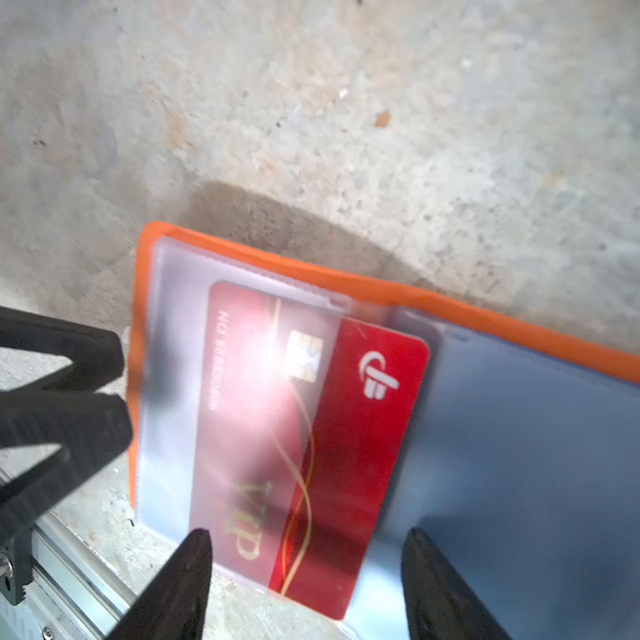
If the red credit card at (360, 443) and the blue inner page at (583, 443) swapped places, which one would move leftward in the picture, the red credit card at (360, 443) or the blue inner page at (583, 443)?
the blue inner page
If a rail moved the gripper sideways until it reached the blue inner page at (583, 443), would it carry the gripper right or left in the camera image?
right
